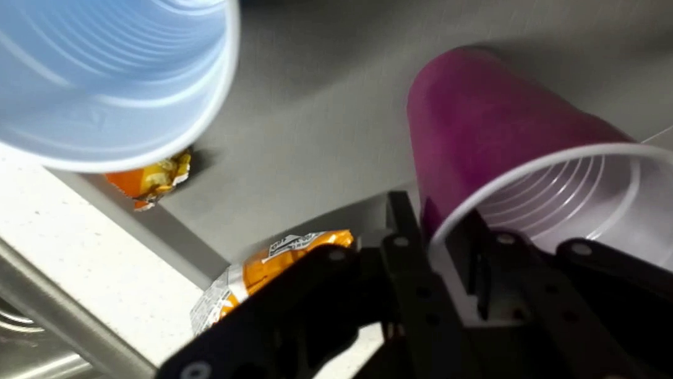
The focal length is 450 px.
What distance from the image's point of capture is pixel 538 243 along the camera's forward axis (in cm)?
18.1

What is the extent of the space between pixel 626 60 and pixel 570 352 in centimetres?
19.6

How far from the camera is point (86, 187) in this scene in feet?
0.89

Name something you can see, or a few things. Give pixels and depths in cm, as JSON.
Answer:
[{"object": "blue cup", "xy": [102, 66], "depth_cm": 15.2}]

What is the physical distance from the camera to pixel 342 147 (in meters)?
0.25

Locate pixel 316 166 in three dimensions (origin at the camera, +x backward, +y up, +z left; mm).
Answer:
(-258, 13, 11)

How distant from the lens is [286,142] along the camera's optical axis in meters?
0.25

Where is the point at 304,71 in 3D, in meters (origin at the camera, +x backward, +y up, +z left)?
(-0.227, 0.059, 0.016)

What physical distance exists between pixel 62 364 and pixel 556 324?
2.046 feet

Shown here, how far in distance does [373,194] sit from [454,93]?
0.11 metres

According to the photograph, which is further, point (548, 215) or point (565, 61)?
point (565, 61)

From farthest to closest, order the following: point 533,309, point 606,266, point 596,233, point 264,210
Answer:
point 264,210 > point 596,233 > point 606,266 > point 533,309

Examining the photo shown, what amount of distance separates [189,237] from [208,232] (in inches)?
0.51

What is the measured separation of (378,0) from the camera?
207mm

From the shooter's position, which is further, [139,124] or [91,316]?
[91,316]

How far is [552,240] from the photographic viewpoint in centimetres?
17.7

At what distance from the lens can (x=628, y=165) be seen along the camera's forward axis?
0.510 feet

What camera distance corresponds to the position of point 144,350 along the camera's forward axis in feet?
1.16
